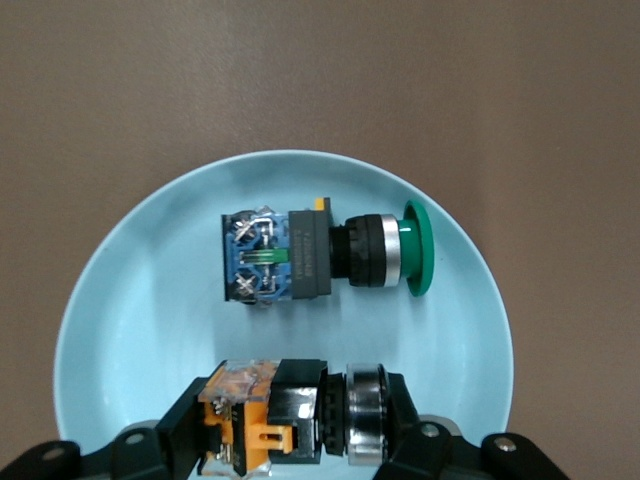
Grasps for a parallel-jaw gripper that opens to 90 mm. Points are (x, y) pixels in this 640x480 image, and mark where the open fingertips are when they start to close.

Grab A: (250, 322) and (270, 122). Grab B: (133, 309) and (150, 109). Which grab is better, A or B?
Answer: A

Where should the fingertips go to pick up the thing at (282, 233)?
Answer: [[293, 321], [295, 128]]

